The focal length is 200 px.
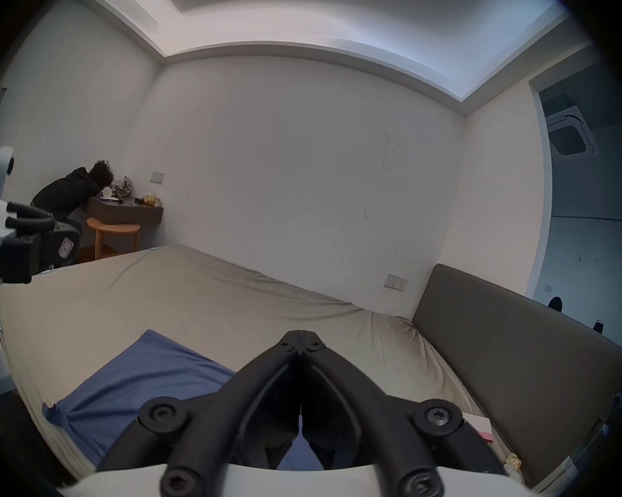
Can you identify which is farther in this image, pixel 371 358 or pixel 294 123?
pixel 294 123

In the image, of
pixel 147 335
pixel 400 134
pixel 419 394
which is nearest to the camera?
pixel 147 335

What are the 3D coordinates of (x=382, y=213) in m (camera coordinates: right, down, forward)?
(0.505, -0.246, 1.347)

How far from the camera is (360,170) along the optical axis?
1316 mm

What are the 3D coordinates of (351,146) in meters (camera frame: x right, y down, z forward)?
(0.294, -0.733, 1.296)

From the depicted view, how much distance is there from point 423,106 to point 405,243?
1.18 meters

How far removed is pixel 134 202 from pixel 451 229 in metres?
2.56

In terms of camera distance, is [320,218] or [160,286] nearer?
[160,286]

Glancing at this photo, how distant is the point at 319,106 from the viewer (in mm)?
1261

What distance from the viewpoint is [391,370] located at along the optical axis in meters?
0.73

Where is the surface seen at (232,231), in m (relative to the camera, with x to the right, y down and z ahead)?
(-0.582, -0.128, 1.404)

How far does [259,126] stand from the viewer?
129.6 centimetres

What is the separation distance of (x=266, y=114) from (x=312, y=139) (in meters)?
0.43

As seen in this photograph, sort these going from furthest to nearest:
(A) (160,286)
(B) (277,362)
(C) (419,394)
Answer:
(A) (160,286) → (C) (419,394) → (B) (277,362)

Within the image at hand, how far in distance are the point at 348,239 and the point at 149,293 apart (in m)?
1.22

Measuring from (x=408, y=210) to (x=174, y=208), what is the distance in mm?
1860

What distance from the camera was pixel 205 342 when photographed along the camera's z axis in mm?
574

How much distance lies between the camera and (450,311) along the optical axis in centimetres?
98.9

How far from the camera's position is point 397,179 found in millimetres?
1312

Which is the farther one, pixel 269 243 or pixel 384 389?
pixel 269 243

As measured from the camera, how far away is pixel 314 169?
4.353 ft

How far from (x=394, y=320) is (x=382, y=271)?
0.38m

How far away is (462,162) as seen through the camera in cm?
125.8
